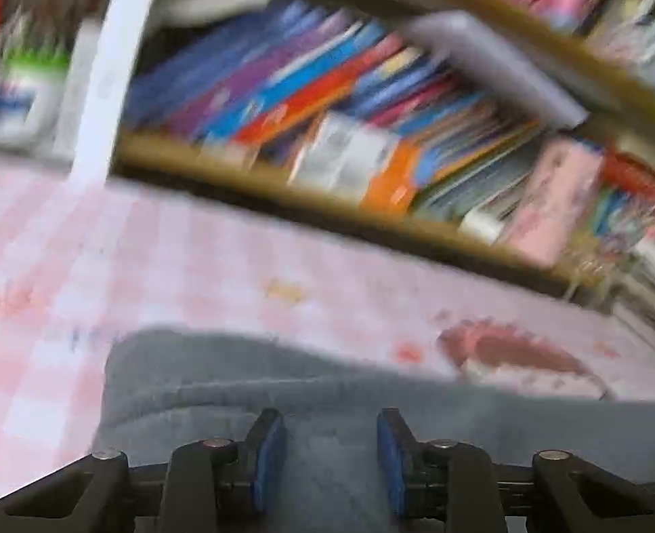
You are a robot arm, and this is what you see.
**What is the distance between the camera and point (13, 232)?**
The depth is 31 centimeters.

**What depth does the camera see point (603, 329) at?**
Around 59 centimeters.

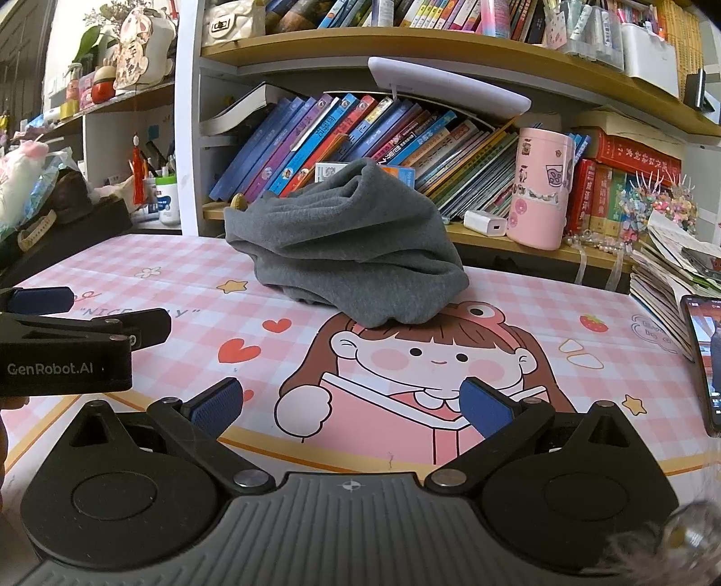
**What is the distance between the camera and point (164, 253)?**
The depth is 44 centimeters.

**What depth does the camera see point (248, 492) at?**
Around 5 centimeters.

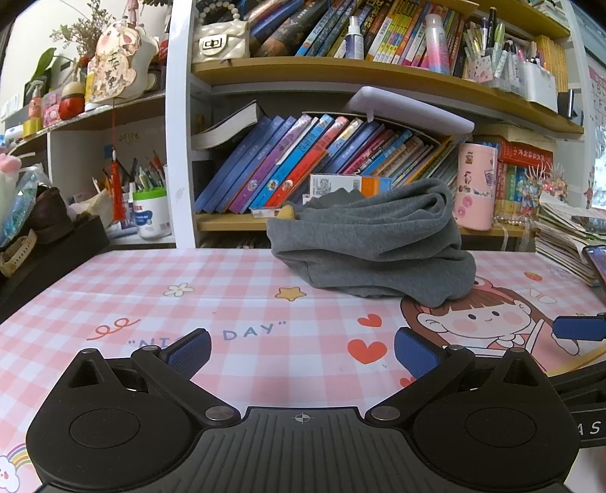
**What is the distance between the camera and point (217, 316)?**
The depth is 27 centimeters.

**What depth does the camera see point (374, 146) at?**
Around 48 centimeters.

